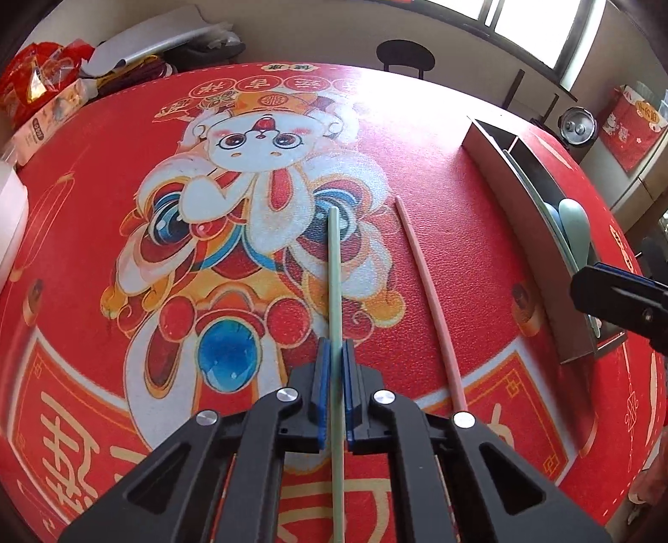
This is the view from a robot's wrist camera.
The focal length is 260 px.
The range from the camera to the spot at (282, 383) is 12.0 centimetres.
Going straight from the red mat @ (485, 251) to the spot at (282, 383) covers 17.4 centimetres.
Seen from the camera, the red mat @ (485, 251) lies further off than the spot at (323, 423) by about 11.2 centimetres.
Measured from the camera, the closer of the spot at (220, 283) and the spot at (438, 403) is the spot at (438, 403).
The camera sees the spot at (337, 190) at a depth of 19.2 centimetres.
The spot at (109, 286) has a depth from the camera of 12.9 centimetres.
